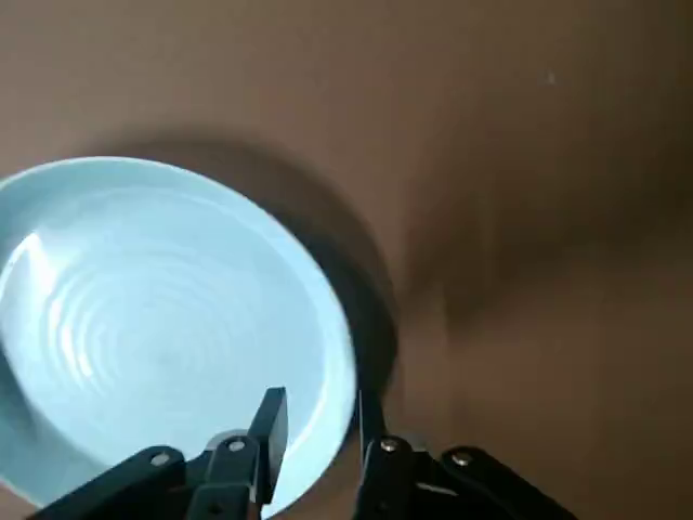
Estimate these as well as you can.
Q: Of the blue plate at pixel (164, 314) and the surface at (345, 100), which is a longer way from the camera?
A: the blue plate at pixel (164, 314)
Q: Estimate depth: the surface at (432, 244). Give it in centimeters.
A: about 18.0 cm
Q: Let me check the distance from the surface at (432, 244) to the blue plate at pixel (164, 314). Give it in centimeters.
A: about 12.5 cm
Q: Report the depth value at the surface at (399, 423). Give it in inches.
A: about 8.1 in
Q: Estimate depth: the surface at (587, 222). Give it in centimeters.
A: about 17.7 cm
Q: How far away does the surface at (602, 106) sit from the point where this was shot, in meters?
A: about 0.164 m
